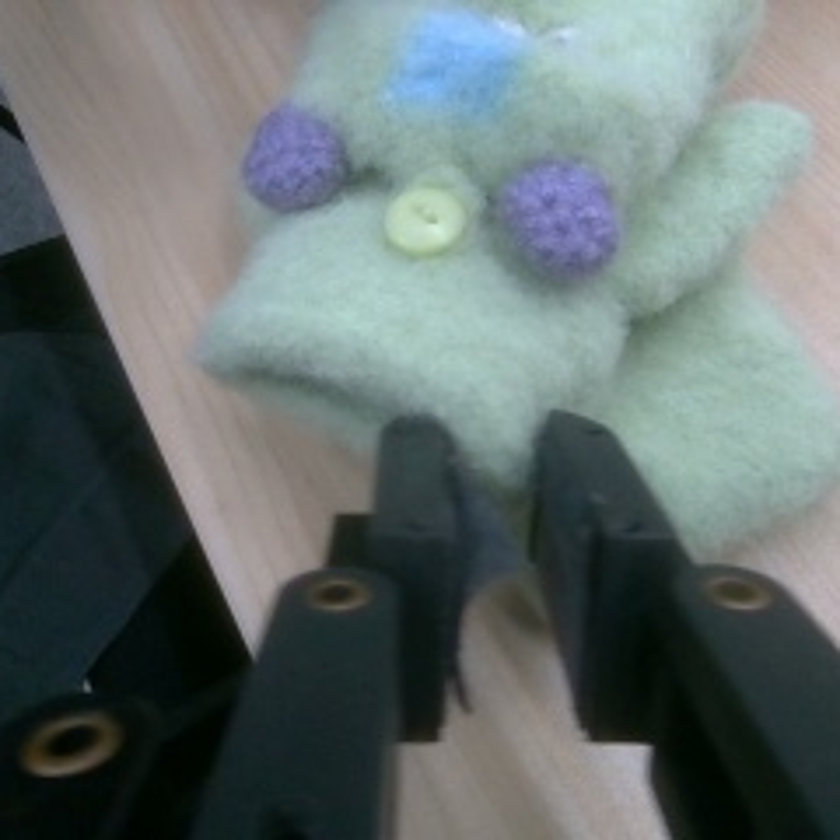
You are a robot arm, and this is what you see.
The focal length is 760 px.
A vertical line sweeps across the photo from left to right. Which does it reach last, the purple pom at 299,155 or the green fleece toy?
The green fleece toy
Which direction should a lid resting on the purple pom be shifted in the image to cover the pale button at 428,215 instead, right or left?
Right
